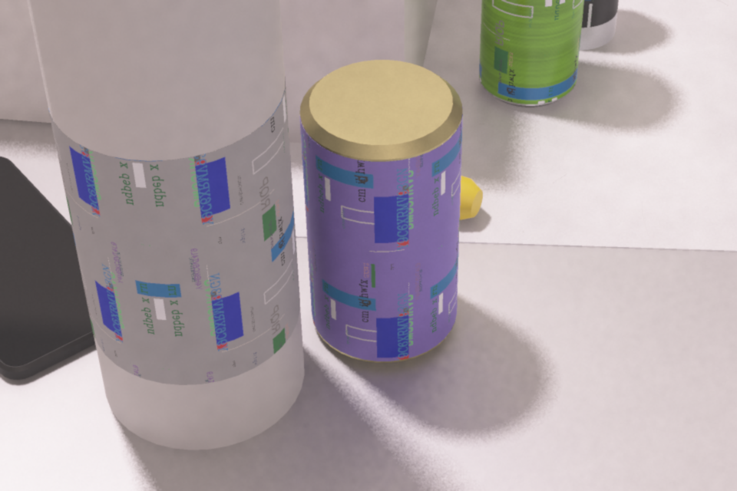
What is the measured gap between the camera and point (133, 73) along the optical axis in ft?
1.637

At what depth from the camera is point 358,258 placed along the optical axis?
0.618 m

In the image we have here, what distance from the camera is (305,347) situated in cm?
67.0

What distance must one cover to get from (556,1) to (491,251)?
0.136 m

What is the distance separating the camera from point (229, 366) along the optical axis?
1.963 ft

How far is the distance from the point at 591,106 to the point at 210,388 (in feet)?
0.983

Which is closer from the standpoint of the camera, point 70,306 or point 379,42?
point 70,306

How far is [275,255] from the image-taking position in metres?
0.582

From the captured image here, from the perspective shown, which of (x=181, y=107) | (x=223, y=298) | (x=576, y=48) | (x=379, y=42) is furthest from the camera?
(x=576, y=48)

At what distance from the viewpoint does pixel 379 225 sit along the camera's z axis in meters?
0.604

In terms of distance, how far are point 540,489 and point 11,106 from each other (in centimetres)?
36.3

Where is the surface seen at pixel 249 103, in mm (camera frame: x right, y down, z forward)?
(-42, -50, 526)

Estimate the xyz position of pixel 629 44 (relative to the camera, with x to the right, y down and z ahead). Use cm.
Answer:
(14.7, -11.4, 84.3)

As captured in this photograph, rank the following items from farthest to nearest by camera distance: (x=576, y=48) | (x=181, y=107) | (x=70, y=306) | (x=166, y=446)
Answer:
(x=576, y=48)
(x=70, y=306)
(x=166, y=446)
(x=181, y=107)

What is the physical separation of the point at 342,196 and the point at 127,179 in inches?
3.99

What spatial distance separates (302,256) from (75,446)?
149mm

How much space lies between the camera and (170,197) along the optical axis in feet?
1.755

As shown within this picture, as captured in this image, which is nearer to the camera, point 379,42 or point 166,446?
point 166,446

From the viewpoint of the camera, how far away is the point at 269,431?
0.634m

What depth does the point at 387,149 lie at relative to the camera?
0.581 metres

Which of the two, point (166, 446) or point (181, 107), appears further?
point (166, 446)

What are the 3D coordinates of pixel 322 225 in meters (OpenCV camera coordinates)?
(-0.019, -0.008, 0.619)

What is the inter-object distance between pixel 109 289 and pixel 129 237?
3.5 cm
